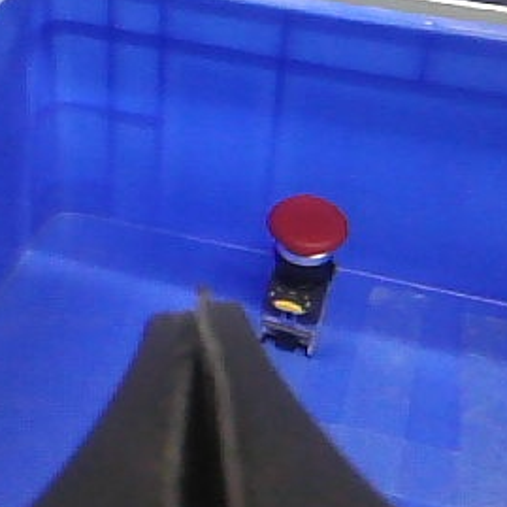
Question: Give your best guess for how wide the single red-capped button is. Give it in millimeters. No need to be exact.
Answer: 37 millimetres

